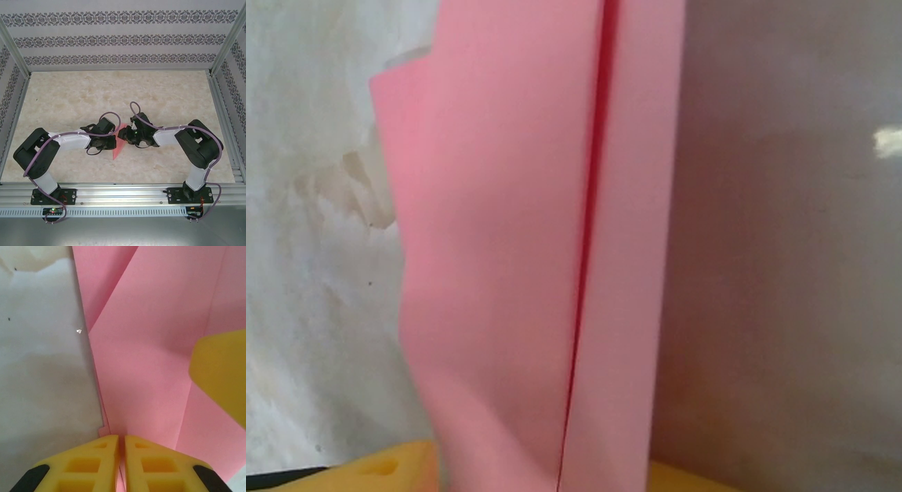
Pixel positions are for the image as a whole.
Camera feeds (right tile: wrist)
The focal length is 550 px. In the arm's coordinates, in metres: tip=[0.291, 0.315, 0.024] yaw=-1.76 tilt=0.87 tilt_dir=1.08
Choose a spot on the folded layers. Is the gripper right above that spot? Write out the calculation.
Folded layers: pixel (525, 269)
Spot straight below the gripper: (519, 456)
Offset right in the picture ≈ 0.002 m
Offset up in the picture ≈ 0.035 m
Picture right, in the arm's axes = (cos(yaw), sin(yaw)) = (cos(-1.76), sin(-1.76)) = (-0.188, -0.982)
Picture up, in the arm's axes = (-sin(yaw), cos(yaw)) = (0.982, -0.188)
Move = offset right * picture right + offset up * picture up = 0.002 * (-0.188, -0.982) + 0.035 * (0.982, -0.188) = (0.034, -0.009) m
New position = tip + move = (0.291, 0.315) + (0.034, -0.009) = (0.325, 0.306) m
Length of the move = sqrt(0.034^2 + (-0.009)^2) = 0.035 m
Lined up (within 0.02 m)? 0.035 >= 0.02, so no
